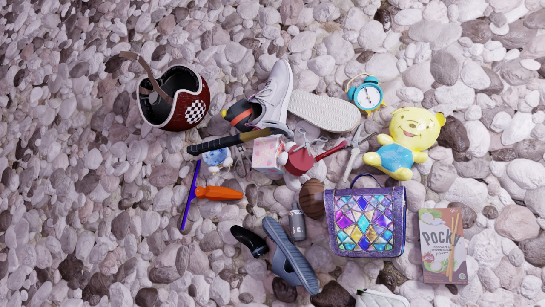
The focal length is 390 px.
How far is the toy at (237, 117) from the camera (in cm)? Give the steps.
Edges: (234, 103), (251, 130)
Physical size parallel to the image plane ≈ 10.5 cm
Apparent size = √((251 − 234)² + (130 − 103)²) = 32 px
Depth = focal length × physical size / apparent size = 390 × 10.5 / 32 = 128.0 cm
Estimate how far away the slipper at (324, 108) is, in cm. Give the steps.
Edges: (288, 103), (360, 121)
Physical size parallel to the image plane ≈ 22.5 cm
Apparent size = √((360 − 288)² + (121 − 103)²) = 74 px
Depth = focal length × physical size / apparent size = 390 × 22.5 / 74 = 118.6 cm
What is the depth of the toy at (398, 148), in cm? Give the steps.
Edges: (421, 108), (387, 174)
Physical size parallel to the image plane ≈ 20.4 cm
Apparent size = √((421 − 387)² + (174 − 108)²) = 74 px
Depth = focal length × physical size / apparent size = 390 × 20.4 / 74 = 107.5 cm
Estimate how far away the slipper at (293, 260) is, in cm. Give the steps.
Edges: (261, 221), (316, 294)
Physical size parallel to the image plane ≈ 25.8 cm
Apparent size = √((316 − 261)² + (294 − 221)²) = 91 px
Depth = focal length × physical size / apparent size = 390 × 25.8 / 91 = 110.6 cm
